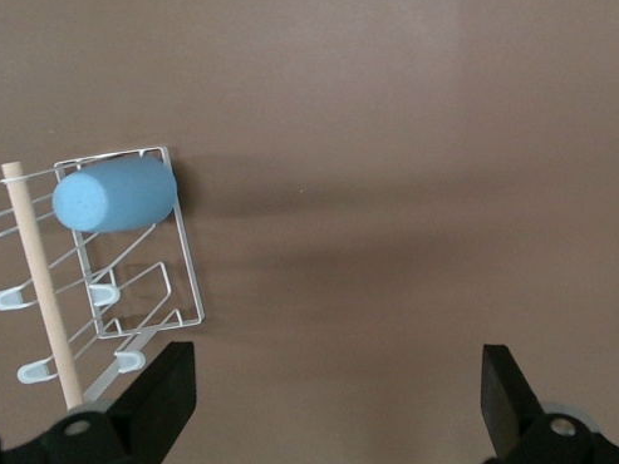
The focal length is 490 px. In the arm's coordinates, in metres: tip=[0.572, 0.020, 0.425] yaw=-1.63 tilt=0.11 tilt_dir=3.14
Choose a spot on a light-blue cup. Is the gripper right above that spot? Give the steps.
Light-blue cup: at (118, 195)
Where the gripper would land: (361, 151)
Offset right in the image ≈ -0.223 m
Offset up in the image ≈ -0.014 m
Image right, in the arm's axes = (cos(yaw), sin(yaw)) = (cos(-1.63), sin(-1.63)) = (-0.059, -0.998)
Image up, in the arm's axes = (-sin(yaw), cos(yaw)) = (0.998, -0.059)
Move = offset right × image right + offset up × image up = -0.223 × (-0.059, -0.998) + (-0.014) × (0.998, -0.059) = (-0.001, 0.223) m
Target = tip + move = (0.572, 0.020) + (-0.001, 0.223) = (0.571, 0.243) m
Length of the move = √((-0.001)² + 0.223²) = 0.223 m
Lined up (within 0.02 m)? 0.223 ≥ 0.02, so no
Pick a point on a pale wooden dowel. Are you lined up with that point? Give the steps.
Pale wooden dowel: at (11, 169)
Where the gripper would land: (361, 151)
Offset right in the image ≈ -0.288 m
Offset up in the image ≈ 0.019 m, ignoring height (the point only appears below the landing spot because of the viewpoint)
Image right, in the arm's axes = (cos(yaw), sin(yaw)) = (cos(-1.63), sin(-1.63)) = (-0.059, -0.998)
Image up, in the arm's axes = (-sin(yaw), cos(yaw)) = (0.998, -0.059)
Move = offset right × image right + offset up × image up = -0.288 × (-0.059, -0.998) + 0.019 × (0.998, -0.059) = (0.036, 0.286) m
Target = tip + move = (0.572, 0.020) + (0.036, 0.286) = (0.608, 0.306) m
Length of the move = √(0.036² + 0.286²) = 0.288 m
Lined up (within 0.02 m)? 0.288 ≥ 0.02, so no
